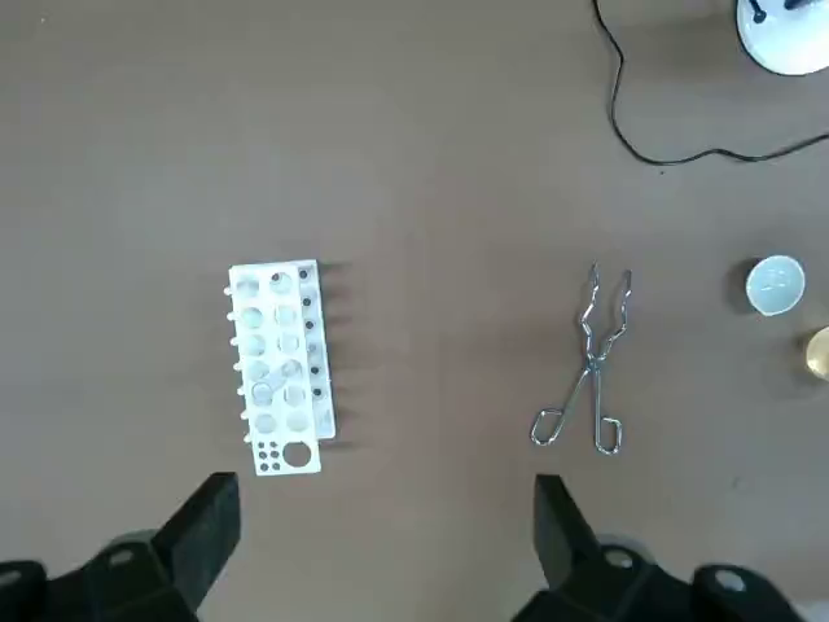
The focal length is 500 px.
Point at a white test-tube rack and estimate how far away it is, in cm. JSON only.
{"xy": [280, 369], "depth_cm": 51.8}
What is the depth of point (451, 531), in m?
0.651
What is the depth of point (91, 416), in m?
0.631
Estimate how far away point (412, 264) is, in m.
0.591
